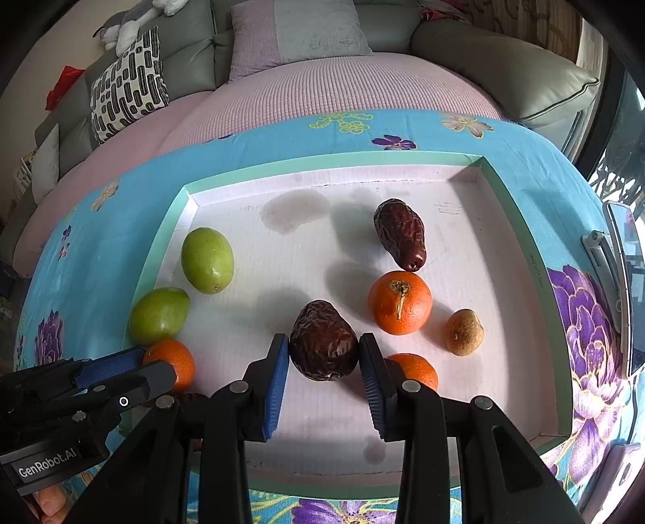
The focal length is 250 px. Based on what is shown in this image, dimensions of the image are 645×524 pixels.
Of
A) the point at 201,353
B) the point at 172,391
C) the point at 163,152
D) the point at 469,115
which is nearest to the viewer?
the point at 172,391

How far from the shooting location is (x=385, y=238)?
0.482 feet

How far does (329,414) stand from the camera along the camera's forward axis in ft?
0.408

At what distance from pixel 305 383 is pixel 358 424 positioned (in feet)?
0.129

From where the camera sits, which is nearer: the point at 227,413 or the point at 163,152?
the point at 227,413

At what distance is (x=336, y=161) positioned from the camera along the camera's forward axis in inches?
7.57

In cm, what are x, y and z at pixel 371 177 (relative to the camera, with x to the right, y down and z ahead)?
(4.4, -8.8, 20.2)

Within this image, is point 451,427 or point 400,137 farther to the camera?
point 400,137

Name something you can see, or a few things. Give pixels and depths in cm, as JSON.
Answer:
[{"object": "small tan round fruit", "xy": [464, 332], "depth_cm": 11.5}, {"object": "stem", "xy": [400, 302], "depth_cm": 11.8}, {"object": "large wrinkled brown fruit", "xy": [324, 340], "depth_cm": 11.2}, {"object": "elongated brown wrinkled fruit", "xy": [400, 233], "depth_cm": 13.7}]

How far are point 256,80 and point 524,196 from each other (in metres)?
0.586

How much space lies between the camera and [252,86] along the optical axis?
0.412 metres

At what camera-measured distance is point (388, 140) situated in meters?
0.236

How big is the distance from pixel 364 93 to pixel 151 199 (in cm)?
36.5

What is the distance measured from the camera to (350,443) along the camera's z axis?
11.5cm

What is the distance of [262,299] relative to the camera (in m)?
0.165

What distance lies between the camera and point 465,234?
0.166m

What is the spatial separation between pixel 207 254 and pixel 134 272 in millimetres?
134

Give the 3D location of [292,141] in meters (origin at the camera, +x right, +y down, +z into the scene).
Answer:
(-0.034, -0.161, 0.259)
